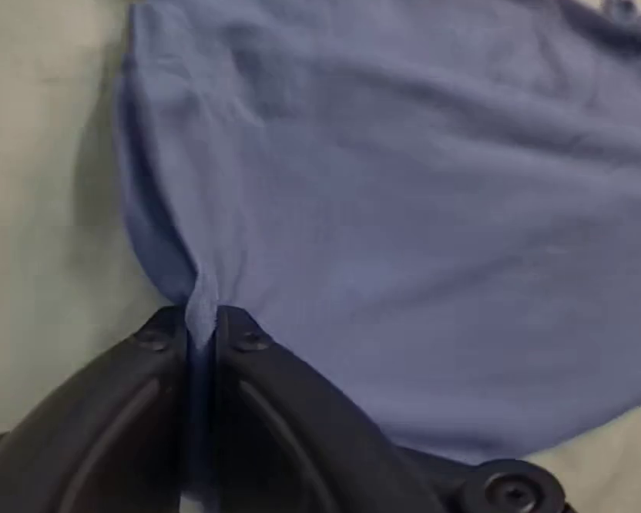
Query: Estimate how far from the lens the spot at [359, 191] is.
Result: Close to 17.9 cm.
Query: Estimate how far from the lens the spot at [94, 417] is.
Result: Close to 7.4 cm.
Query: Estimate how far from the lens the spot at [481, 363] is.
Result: Close to 17.8 cm.
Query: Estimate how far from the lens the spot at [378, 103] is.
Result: Close to 19.5 cm.
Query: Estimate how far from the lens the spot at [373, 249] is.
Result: Close to 17.5 cm.
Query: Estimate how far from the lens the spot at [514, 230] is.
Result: Close to 20.3 cm.
